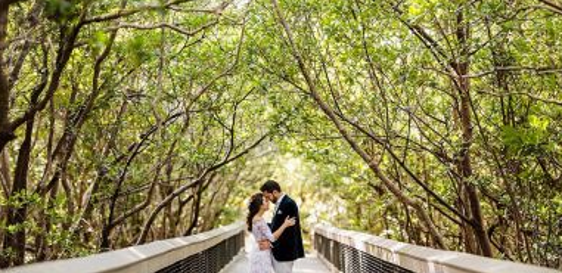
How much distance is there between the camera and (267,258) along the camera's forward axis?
10.6 m

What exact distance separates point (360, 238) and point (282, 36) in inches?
142

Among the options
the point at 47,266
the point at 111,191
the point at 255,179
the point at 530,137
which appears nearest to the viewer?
the point at 47,266

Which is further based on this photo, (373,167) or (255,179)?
(255,179)

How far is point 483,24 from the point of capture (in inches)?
431

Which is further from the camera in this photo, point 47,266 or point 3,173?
point 3,173

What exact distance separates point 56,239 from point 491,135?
6.04 meters

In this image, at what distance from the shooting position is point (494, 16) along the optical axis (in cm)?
874

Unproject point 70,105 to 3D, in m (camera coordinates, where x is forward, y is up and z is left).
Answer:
(12.02, 0.45, 3.10)

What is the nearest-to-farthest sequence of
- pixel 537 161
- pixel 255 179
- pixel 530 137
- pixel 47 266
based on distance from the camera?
pixel 47 266 → pixel 530 137 → pixel 537 161 → pixel 255 179

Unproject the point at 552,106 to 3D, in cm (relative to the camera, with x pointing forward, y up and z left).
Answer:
(991, 35, -325)

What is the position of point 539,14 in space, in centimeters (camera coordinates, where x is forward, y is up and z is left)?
(953, 140, -296)

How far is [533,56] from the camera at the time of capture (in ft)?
32.6

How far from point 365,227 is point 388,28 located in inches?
859

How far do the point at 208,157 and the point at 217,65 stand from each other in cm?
352

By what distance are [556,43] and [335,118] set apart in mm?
3442

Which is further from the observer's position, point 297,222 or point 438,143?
point 438,143

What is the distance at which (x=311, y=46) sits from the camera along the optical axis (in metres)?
13.9

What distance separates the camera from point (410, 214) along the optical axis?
21986 mm

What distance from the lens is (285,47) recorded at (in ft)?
45.3

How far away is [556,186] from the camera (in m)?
10.8

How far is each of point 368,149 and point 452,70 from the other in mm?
6353

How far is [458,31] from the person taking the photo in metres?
11.0
